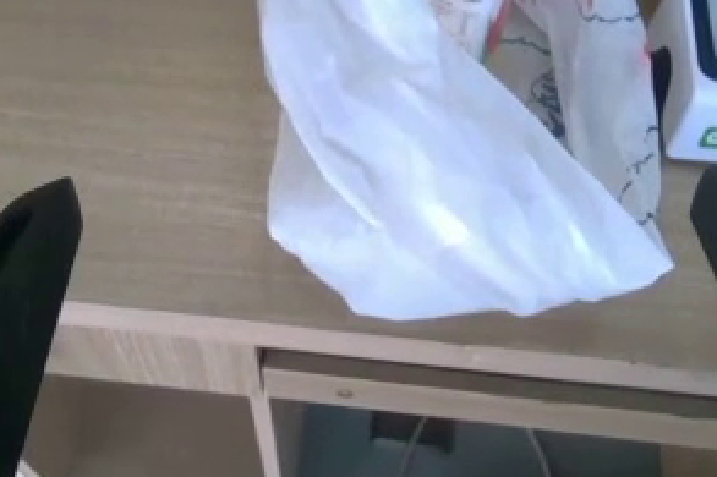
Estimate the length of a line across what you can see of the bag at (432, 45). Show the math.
Real span ≈ 21.8 cm
Opposite edges: (265, 55), (644, 34)
Span in pixels = √((644 − 265)² + (55 − 34)²) = 380 px
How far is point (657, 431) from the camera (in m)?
0.53
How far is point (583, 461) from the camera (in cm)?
110.4
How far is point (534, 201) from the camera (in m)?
0.39
